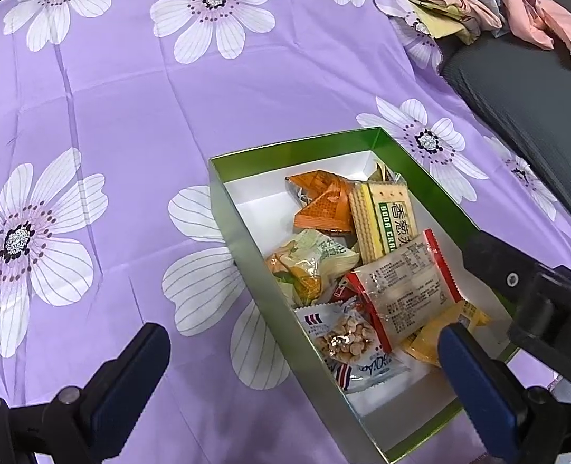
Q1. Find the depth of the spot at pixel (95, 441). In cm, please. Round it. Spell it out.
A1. Six centimetres

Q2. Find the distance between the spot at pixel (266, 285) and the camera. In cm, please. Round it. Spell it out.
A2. Twenty-two centimetres

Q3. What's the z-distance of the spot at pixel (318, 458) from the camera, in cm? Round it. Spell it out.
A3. Nineteen centimetres

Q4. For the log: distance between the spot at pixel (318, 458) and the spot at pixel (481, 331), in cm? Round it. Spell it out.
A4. Nineteen centimetres

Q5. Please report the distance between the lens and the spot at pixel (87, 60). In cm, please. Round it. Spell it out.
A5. Forty centimetres

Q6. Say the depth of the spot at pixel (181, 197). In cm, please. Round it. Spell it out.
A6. Thirty-three centimetres

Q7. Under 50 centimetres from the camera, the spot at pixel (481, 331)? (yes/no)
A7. Yes

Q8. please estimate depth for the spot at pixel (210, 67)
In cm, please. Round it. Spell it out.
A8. Forty-seven centimetres

